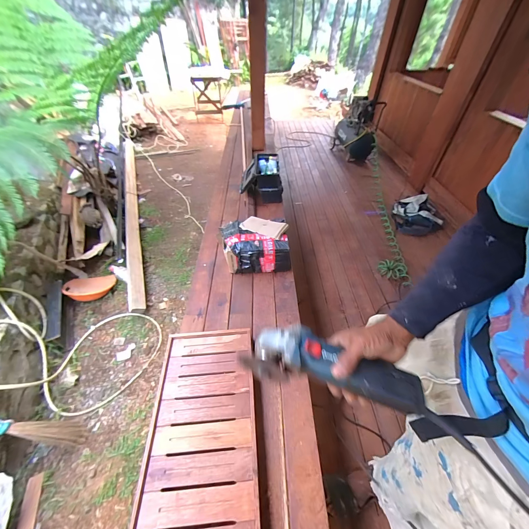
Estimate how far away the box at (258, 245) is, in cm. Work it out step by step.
Opposite edges: (222, 245), (288, 245)
Actual size ≈ 30.5 cm
Size in the image = 288 - 222 = 66 px
Focal length ≈ 250 px
Depth = focal length * actual size / size in the image = 250 * 30.5 / 66 = 115.5 cm
